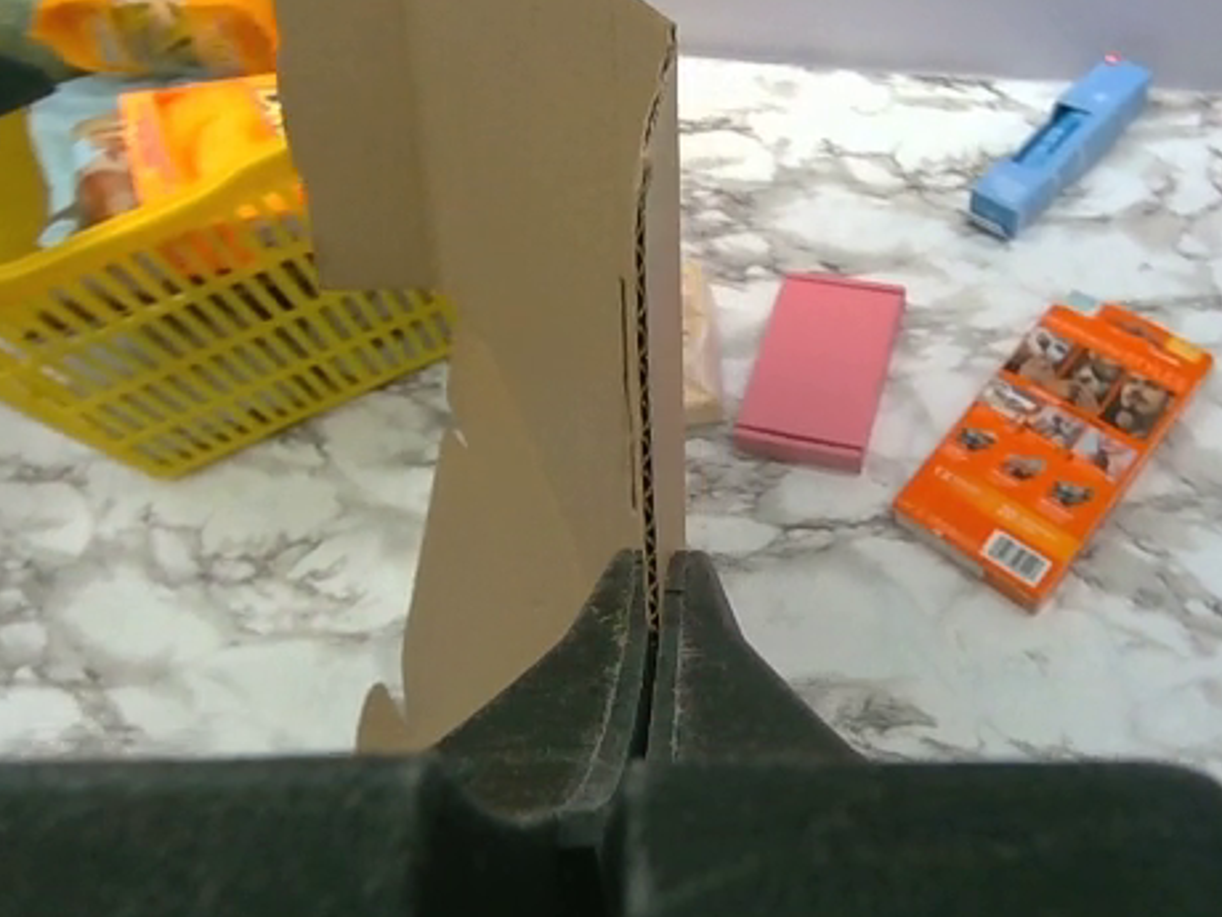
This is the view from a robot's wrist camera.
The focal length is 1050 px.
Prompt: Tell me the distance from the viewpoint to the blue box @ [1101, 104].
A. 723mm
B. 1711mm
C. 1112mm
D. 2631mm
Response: A.

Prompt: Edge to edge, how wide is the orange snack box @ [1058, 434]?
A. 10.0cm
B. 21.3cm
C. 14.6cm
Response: A.

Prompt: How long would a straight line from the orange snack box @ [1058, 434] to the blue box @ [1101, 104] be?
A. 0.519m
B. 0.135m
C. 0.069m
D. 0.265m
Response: D.

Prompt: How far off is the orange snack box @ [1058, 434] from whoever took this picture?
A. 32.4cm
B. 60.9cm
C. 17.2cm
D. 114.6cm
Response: B.

